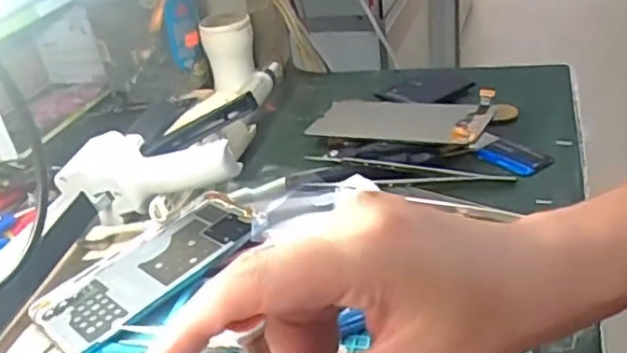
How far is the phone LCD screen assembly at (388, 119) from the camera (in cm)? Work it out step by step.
Edges: (317, 119), (487, 125)
Actual span ≈ 14.6 cm
Apparent span = √((487 - 317)² + (125 - 119)²) = 170 px
Focal length ≈ 640 px
Depth = focal length · actual span / apparent span = 640 · 14.6 / 170 = 55.0 cm
